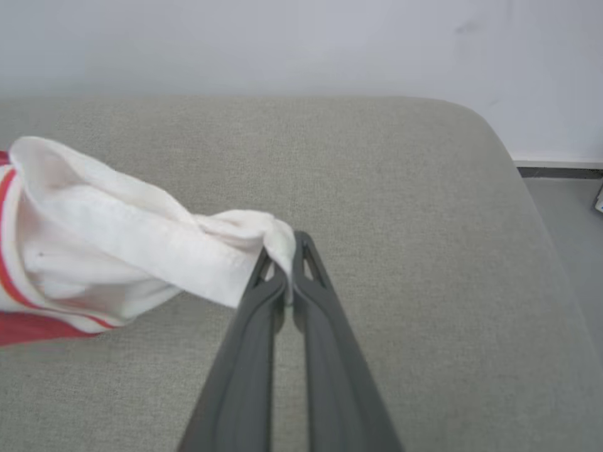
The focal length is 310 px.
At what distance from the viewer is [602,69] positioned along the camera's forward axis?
1.803 ft

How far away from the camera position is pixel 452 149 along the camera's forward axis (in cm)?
37.6

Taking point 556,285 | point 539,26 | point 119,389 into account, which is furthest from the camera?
point 539,26

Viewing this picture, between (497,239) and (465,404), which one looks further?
(497,239)

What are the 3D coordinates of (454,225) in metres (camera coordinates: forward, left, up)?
(0.315, -0.154, 0.001)

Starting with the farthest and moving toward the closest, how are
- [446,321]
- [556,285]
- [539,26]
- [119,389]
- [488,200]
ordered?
1. [539,26]
2. [488,200]
3. [556,285]
4. [446,321]
5. [119,389]

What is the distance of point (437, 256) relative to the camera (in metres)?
0.294

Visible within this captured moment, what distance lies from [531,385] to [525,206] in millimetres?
190

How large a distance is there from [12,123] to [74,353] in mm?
341

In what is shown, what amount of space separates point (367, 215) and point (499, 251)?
132mm

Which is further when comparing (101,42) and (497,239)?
(101,42)

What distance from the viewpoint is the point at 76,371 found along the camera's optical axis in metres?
0.226

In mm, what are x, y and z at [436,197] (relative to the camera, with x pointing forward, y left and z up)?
(332, -143, 31)

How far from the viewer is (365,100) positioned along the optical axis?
0.428 m

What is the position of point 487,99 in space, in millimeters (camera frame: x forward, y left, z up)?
(608, -365, 249)

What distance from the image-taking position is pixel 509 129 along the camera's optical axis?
2.194 feet

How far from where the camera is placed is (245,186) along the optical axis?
31.8 cm

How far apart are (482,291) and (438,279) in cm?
4.0

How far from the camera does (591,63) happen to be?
54.2 cm

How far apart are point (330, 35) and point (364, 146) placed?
26.6 centimetres

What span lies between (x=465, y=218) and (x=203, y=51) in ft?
1.624

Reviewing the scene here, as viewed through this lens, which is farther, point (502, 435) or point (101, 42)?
point (101, 42)

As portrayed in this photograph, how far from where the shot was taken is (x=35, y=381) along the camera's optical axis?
8.69 inches
